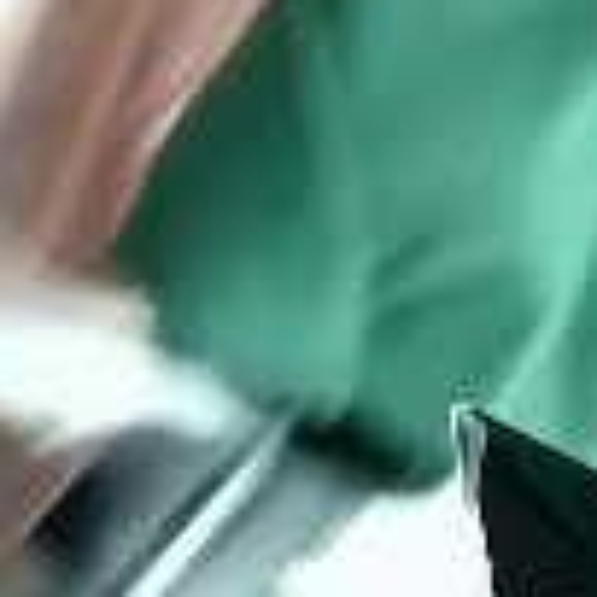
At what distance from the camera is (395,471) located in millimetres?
335

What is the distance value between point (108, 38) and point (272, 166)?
0.143 feet

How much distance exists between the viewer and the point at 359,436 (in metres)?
0.326

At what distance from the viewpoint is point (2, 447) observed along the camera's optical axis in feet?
0.829

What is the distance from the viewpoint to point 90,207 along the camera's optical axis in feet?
0.770

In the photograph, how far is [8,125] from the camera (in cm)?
20.9

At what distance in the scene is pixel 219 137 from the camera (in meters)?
0.243

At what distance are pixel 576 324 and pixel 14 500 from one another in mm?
164

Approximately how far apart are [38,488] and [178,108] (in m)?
0.081

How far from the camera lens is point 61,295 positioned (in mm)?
241

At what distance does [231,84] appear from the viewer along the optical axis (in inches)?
9.46

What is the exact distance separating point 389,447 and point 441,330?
0.035 metres

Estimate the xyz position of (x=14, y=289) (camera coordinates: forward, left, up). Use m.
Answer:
(0.232, 0.047, 0.001)

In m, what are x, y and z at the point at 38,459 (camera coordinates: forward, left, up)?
(0.262, 0.049, -0.030)

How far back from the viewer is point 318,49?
23.9 centimetres

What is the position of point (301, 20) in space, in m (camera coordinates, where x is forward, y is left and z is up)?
(0.238, -0.001, 0.047)
